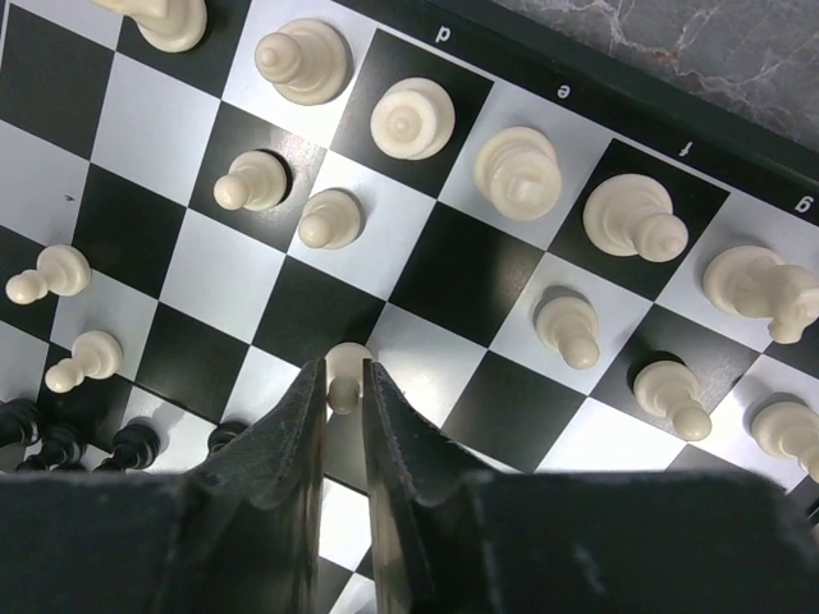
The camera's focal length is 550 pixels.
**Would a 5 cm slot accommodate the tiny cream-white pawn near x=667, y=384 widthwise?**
Yes.

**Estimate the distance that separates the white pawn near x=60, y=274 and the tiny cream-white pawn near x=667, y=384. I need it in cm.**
17.3 cm.

